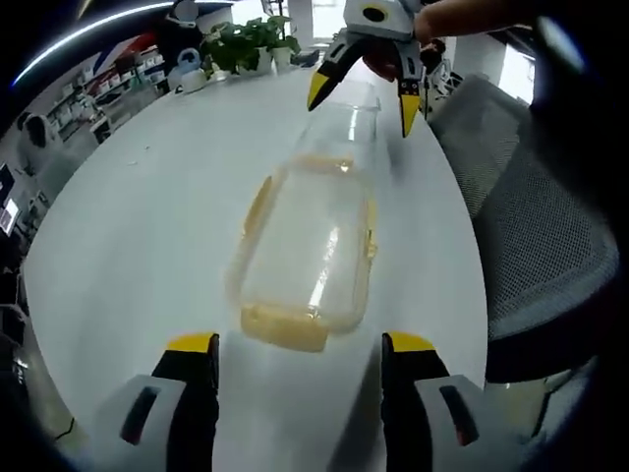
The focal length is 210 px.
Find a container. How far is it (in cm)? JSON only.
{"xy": [298, 277], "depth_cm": 16.5}
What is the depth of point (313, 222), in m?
0.196
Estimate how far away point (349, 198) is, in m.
0.213
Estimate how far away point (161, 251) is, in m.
0.182
